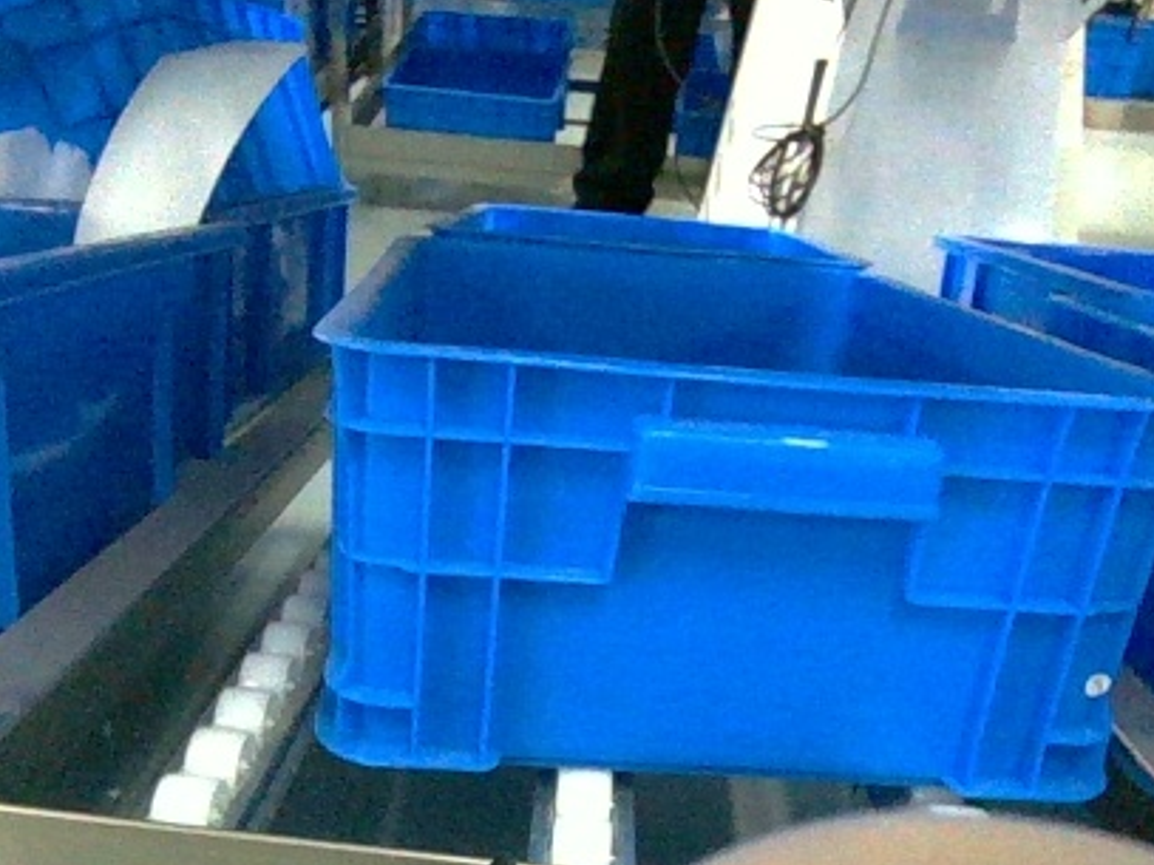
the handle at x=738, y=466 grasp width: 3cm.
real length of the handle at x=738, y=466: 10cm.
